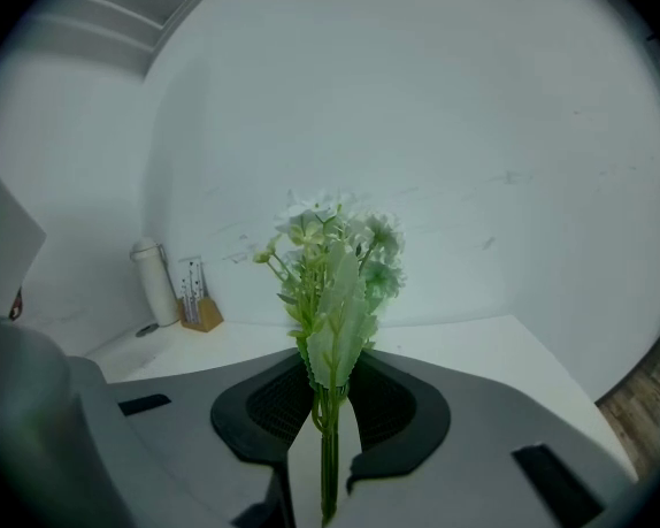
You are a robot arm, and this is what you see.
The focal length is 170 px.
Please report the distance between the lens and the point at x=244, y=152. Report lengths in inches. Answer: about 8.5 inches
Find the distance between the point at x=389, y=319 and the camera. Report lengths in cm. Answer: about 22.8 centimeters
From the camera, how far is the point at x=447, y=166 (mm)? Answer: about 160 millimeters
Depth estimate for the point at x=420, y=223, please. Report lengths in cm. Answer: about 18.5 centimeters
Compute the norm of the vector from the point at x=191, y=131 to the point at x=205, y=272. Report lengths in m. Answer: about 0.275 meters
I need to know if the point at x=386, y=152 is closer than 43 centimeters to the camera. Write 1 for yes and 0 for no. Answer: 1
